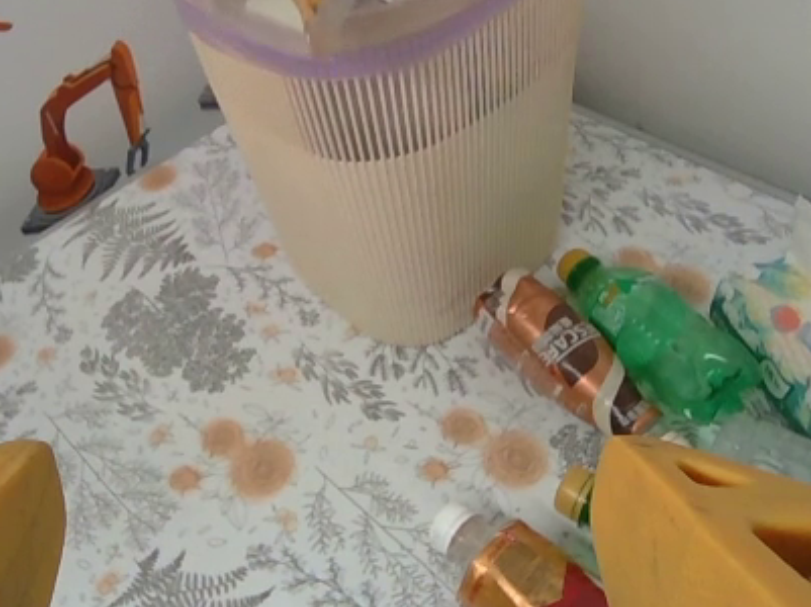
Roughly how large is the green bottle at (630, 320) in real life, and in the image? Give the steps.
Actual span ≈ 15.9 cm
Endpoints: (558, 263), (740, 407)
Span in pixels = √((740 - 558)² + (407 - 263)²) = 232 px
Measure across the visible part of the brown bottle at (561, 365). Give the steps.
Actual span ≈ 5.3 cm
Endpoints: (538, 387), (596, 332)
Span in pixels = √((596 - 538)² + (387 - 332)²) = 80 px
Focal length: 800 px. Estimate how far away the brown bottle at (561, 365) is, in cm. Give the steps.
Depth = focal length × actual span / span in pixels = 800 × 5.3 / 80 = 53.0 cm
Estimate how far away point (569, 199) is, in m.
0.693
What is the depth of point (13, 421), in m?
0.629
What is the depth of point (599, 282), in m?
0.559
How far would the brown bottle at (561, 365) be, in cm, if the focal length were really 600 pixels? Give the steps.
Depth = focal length × actual span / span in pixels = 600 × 5.3 / 80 = 39.8 cm
